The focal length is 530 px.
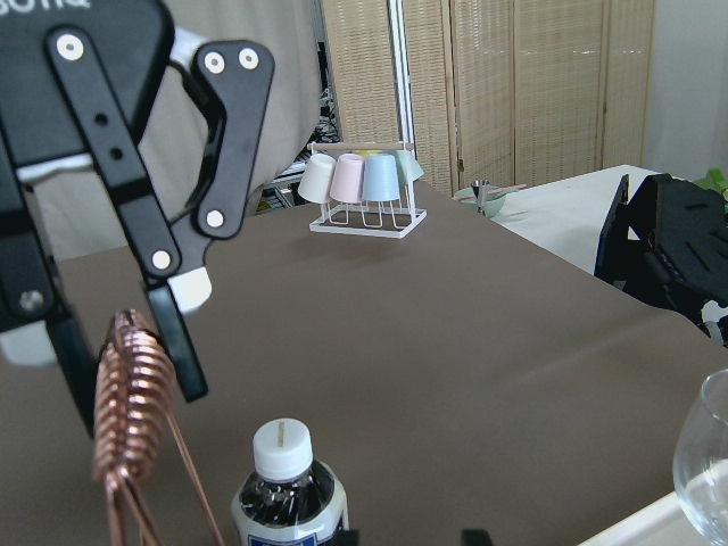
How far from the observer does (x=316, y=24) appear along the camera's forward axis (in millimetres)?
1798

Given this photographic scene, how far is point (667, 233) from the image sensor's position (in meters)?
0.789

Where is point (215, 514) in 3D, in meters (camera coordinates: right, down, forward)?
(-0.142, 0.231, 0.499)

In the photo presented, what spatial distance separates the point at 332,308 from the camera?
0.825 m

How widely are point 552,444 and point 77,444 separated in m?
0.531

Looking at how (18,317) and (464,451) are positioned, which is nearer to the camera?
(18,317)

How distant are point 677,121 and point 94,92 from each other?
3.135 m

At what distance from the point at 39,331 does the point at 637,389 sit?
0.591 m

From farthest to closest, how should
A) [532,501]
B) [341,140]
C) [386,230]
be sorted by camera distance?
[341,140] → [386,230] → [532,501]

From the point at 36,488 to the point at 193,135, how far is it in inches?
53.04

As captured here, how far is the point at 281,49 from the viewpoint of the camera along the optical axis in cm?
171.3

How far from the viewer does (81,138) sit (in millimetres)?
138

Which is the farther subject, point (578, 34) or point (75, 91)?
point (578, 34)

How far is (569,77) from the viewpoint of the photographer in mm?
2085

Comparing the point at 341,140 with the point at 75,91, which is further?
the point at 341,140

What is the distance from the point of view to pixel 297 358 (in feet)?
2.346

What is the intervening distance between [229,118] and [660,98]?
3141 millimetres

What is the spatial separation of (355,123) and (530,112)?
2.476 feet

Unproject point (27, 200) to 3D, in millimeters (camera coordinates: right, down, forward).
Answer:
(-88, -18, 136)

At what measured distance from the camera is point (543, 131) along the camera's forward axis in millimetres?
2136

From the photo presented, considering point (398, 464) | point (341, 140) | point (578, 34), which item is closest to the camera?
point (398, 464)

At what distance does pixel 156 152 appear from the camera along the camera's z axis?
1.693 meters

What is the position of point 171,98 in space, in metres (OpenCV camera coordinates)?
(-0.608, -0.542, 1.647)
